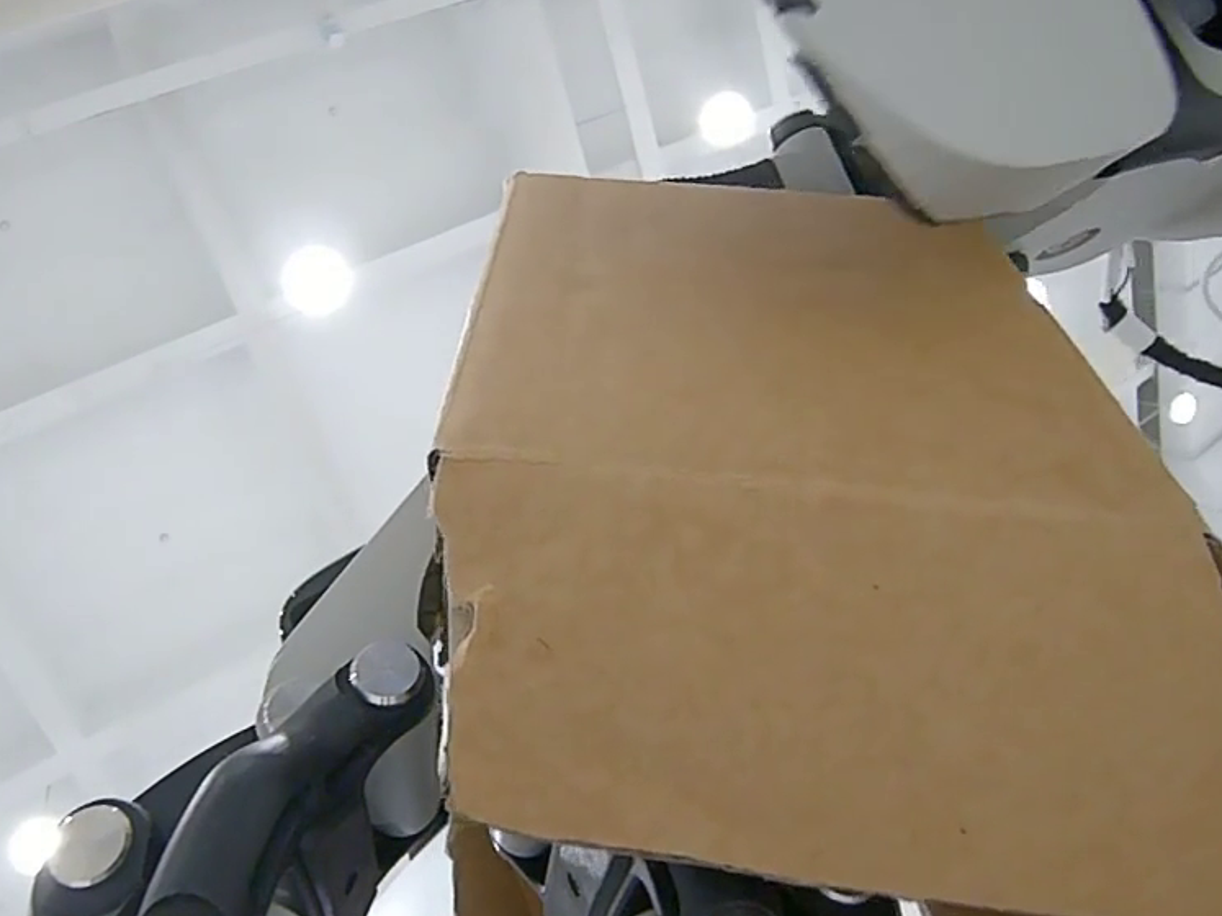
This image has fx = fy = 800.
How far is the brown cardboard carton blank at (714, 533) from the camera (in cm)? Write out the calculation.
Physical span ≈ 7.6 cm
Edge pixels: (435, 507), (1217, 582)
Span in pixels = sqrt((1217 - 435)^2 + (582 - 507)^2) = 786 px
Depth = focal length * physical span / span in pixels = 800 * 7.6 / 786 = 7.7 cm
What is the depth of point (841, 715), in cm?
6.7
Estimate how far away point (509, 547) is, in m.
0.076
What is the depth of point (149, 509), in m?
3.338
